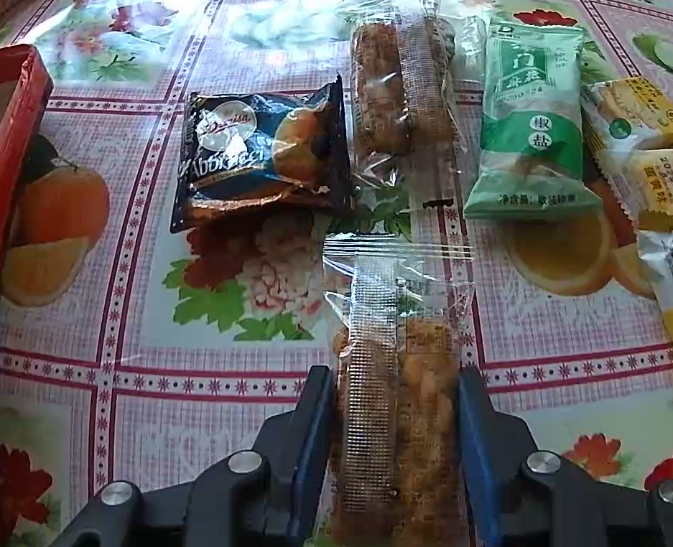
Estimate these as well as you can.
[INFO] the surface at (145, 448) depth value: 12.5 centimetres
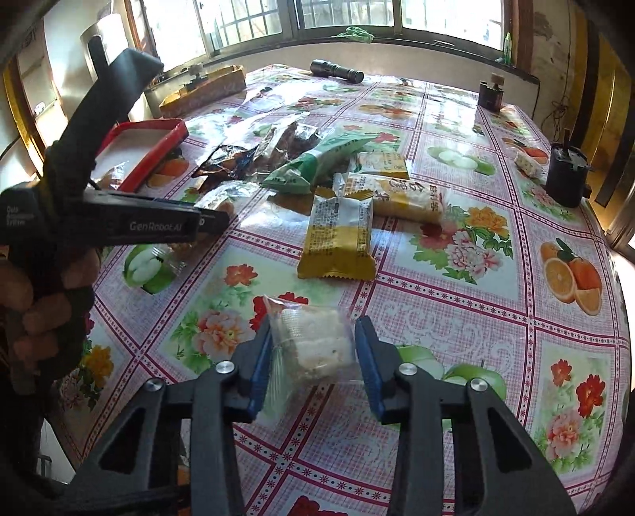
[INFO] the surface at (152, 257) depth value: 18.8 centimetres
